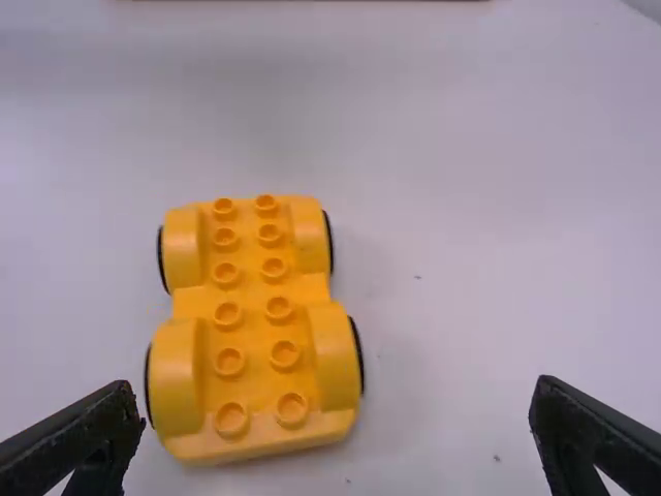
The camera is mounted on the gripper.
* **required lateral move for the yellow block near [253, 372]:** left
